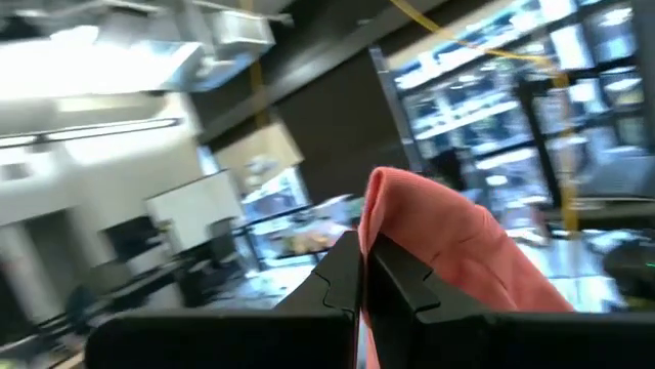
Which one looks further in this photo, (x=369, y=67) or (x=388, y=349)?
(x=369, y=67)

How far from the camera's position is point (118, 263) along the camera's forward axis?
2.959 meters

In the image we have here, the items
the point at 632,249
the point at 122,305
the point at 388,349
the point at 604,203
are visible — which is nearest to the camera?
the point at 388,349

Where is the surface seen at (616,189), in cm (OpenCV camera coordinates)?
(71.8, 0.3, 82.1)

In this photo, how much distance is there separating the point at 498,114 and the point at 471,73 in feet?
1.376

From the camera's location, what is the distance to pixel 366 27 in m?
3.083

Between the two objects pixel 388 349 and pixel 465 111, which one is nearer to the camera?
pixel 388 349

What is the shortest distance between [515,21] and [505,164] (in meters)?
1.142

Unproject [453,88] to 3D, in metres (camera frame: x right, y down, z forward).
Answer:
(1.086, -0.870, 2.902)

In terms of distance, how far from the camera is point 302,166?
12.231 feet

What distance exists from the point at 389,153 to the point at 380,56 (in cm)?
91.5

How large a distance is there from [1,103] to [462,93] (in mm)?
4154

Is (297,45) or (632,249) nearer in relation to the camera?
(632,249)

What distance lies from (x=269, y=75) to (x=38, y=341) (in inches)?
117.99

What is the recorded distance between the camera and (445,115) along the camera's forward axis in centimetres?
298.6

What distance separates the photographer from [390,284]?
0.233 feet

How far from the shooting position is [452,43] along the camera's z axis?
2.818 m

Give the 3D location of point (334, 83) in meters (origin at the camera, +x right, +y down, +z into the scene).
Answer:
(0.037, -1.054, 3.356)

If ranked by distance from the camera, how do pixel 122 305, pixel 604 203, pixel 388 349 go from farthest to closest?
1. pixel 122 305
2. pixel 604 203
3. pixel 388 349

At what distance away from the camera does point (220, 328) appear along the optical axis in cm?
3.5

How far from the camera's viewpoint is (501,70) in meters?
2.691

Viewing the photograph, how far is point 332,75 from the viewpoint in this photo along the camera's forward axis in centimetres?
334.7

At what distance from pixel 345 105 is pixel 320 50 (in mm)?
599
